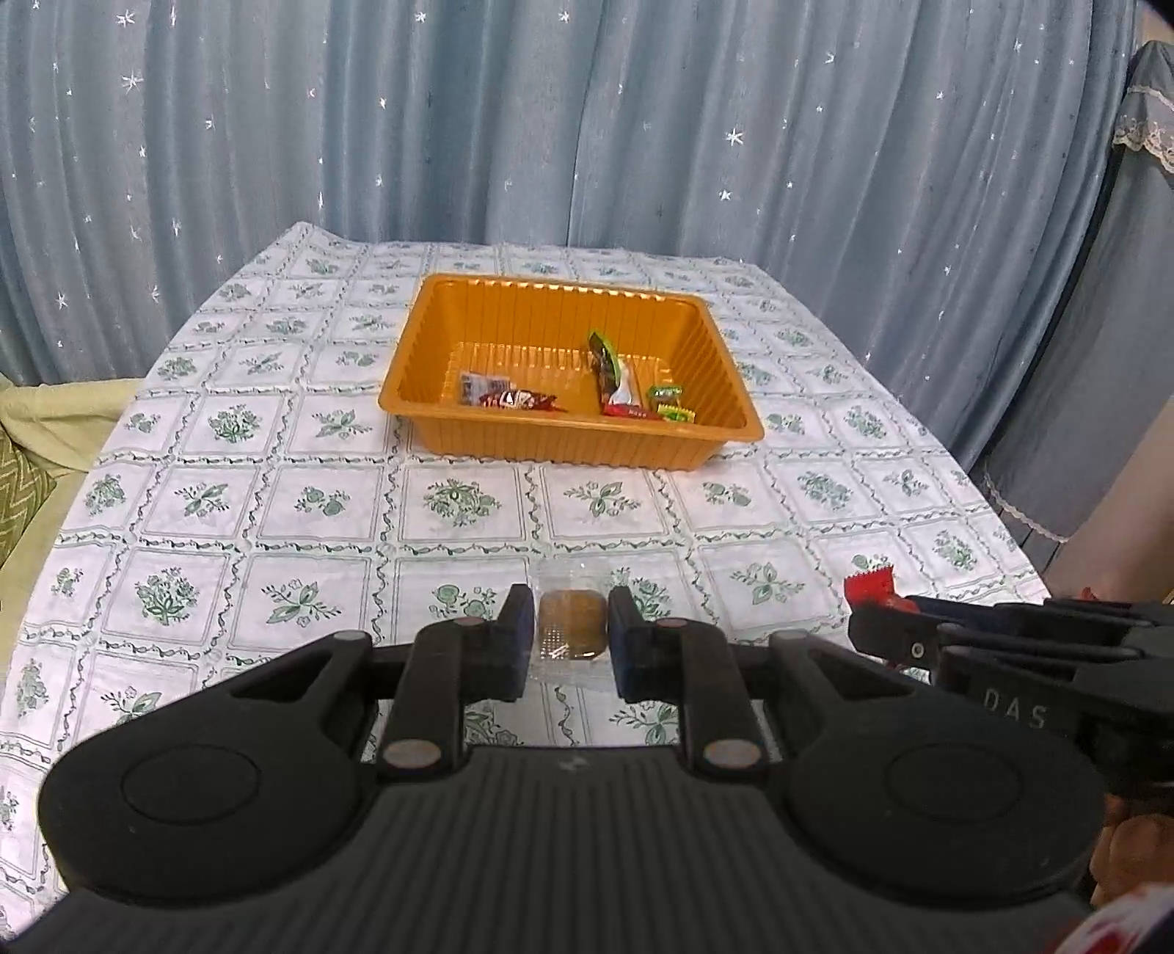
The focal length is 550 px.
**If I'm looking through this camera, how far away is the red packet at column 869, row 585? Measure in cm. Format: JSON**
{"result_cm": 18.9}

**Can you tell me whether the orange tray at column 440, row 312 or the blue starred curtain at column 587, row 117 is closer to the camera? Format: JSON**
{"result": "orange tray"}

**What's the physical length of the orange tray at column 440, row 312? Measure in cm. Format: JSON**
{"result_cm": 27.6}

